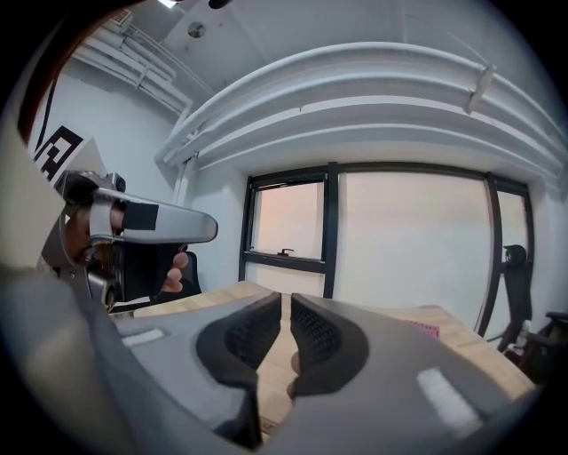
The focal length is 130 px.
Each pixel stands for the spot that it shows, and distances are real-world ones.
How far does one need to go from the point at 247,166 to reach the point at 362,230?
4.134 feet

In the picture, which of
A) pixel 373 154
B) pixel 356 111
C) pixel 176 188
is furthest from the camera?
pixel 176 188

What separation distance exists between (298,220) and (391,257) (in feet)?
2.866

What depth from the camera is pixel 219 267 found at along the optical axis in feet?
3.910

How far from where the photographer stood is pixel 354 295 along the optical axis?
38.44 inches

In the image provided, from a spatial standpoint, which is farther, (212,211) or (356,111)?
(212,211)

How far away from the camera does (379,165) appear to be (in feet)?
3.159

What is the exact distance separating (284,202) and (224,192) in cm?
63.1

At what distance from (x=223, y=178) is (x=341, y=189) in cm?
120.3

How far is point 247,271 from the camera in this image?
144.4 cm

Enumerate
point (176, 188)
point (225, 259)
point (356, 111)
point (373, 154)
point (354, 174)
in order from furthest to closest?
point (176, 188)
point (225, 259)
point (354, 174)
point (373, 154)
point (356, 111)

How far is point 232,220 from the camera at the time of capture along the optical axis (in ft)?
4.346

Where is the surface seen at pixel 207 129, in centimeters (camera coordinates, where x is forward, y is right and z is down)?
(100.0, -73.7, -91.9)

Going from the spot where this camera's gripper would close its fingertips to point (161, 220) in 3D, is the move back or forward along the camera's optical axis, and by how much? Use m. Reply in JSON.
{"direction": "back", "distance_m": 0.033}

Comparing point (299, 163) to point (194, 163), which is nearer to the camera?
point (299, 163)

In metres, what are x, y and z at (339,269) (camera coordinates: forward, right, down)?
(1.057, 0.459, 0.367)

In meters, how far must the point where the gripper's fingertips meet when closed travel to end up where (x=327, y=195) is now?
1.100

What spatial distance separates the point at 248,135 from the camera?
1.115m

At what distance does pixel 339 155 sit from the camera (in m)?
0.994

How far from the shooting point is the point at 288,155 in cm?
107.1

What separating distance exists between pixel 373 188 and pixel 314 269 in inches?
34.00

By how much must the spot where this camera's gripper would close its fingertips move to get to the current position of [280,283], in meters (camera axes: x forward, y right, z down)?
(1.160, -0.043, 0.518)

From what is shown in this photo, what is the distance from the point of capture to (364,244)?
1.000 m

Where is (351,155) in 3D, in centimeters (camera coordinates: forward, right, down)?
(96.5, 55.1, -58.0)

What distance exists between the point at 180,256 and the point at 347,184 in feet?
4.158

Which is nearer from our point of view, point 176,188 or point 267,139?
point 267,139

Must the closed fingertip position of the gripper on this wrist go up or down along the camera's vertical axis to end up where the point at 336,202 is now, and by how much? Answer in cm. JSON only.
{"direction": "up", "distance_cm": 25.0}
